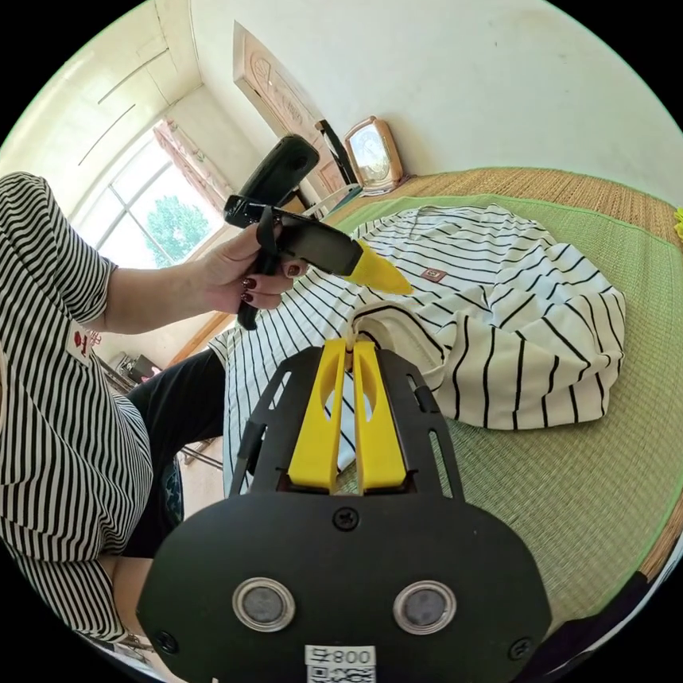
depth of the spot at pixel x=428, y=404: 0.08 metres
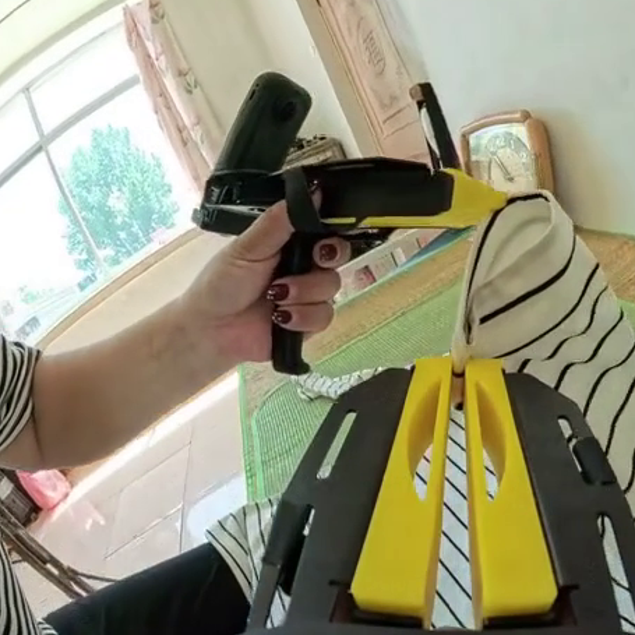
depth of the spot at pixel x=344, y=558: 0.06 metres
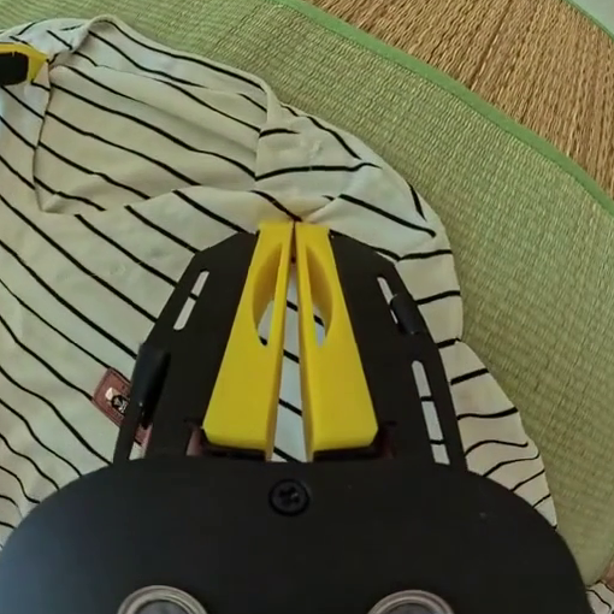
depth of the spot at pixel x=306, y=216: 0.17 metres
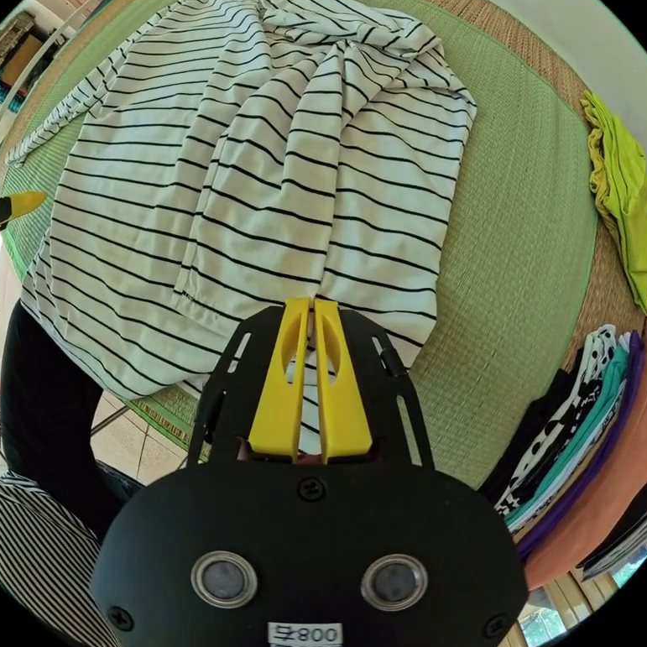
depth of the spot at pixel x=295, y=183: 0.16 metres
